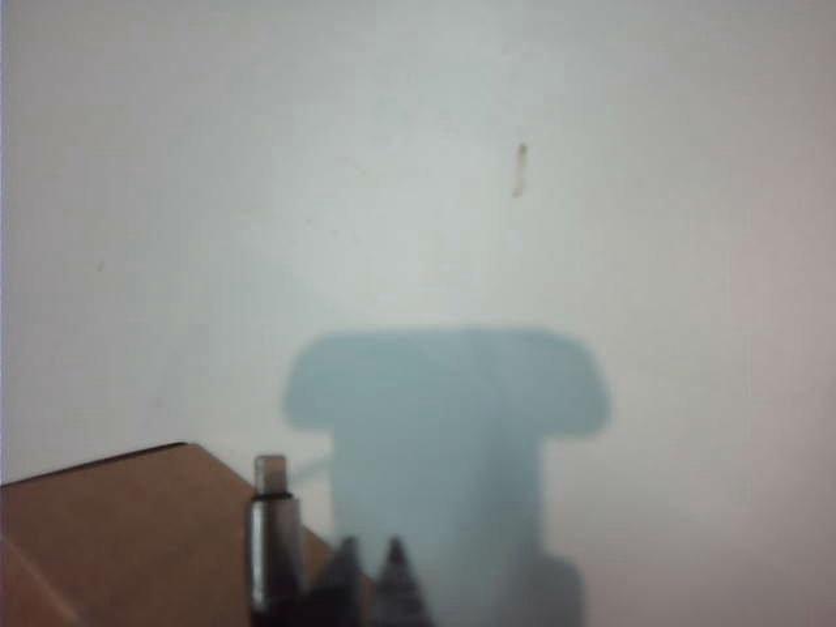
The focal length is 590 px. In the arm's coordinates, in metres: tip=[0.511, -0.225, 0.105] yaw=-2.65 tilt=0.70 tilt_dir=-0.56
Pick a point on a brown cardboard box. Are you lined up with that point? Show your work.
Brown cardboard box: pixel (118, 536)
Spot straight below the gripper: (486, 485)
Error right in the image ≈ -0.066 m
Error up in the image ≈ -0.008 m
Image right, in the arm's axes = (cos(yaw), sin(yaw)) = (cos(-2.65), sin(-2.65)) = (-0.882, -0.472)
Image up, in the arm's axes = (-sin(yaw), cos(yaw)) = (0.472, -0.882)
Move = error right × image right + error up × image up = -0.066 × (-0.882, -0.472) + (-0.008) × (0.472, -0.882) = (0.054, 0.038) m
Goal = tip + move = (0.511, -0.225) + (0.054, 0.038) = (0.565, -0.187) m
Length of the move = √(0.054² + 0.038²) = 0.066 m
Lined up (within 0.02 m)? 0.066 ≥ 0.02, so no
